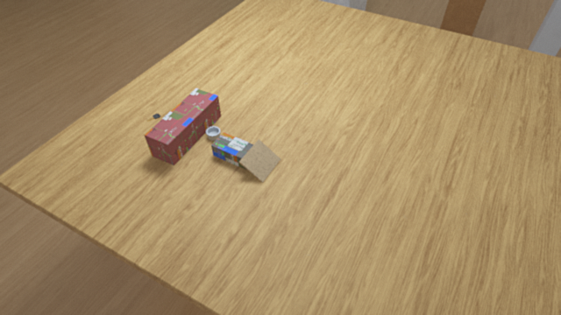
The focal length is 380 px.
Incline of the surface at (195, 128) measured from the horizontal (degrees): 90°
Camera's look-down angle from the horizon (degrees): 47°
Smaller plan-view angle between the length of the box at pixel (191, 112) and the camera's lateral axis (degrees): 63°
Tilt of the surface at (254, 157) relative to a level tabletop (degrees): 32°
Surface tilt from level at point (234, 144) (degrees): 0°
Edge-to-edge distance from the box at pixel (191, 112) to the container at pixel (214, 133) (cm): 0.8cm
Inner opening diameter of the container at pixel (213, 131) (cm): 3.0cm
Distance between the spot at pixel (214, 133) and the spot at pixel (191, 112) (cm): 8.1cm
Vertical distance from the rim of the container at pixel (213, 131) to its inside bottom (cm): 1.4cm
